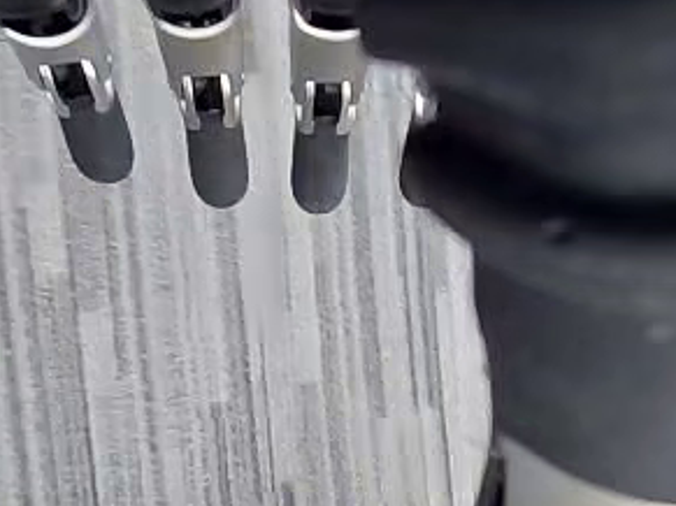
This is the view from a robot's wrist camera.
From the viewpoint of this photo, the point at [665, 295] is 2 in away.
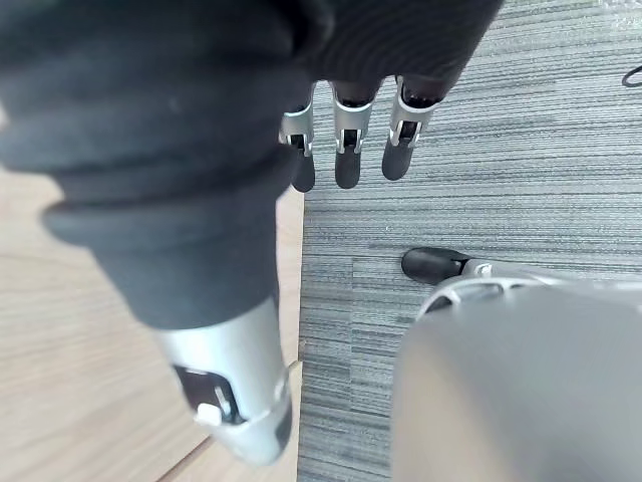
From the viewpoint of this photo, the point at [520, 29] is 21 in away.
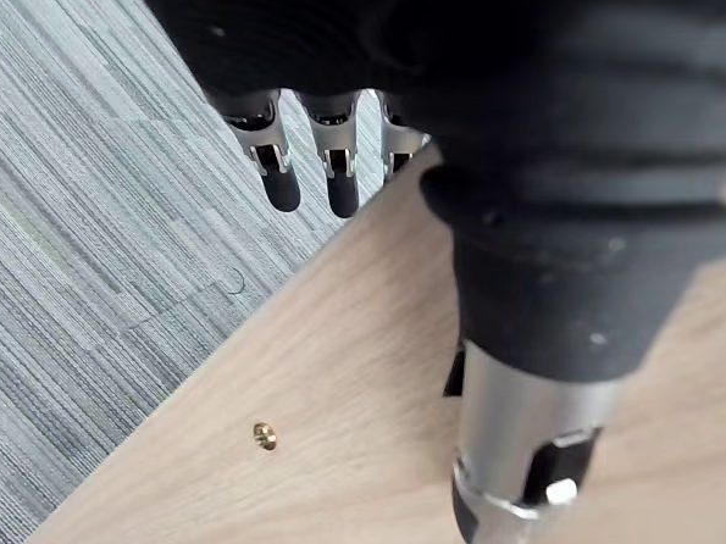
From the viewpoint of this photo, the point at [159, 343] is 30 in away.
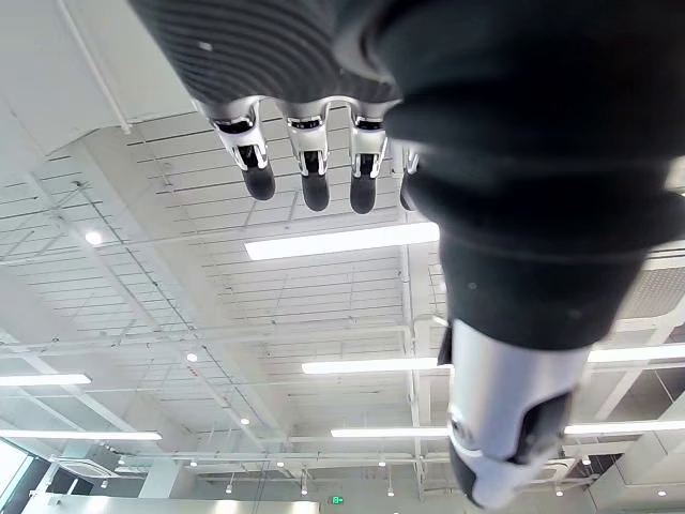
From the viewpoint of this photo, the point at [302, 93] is 4 in away.
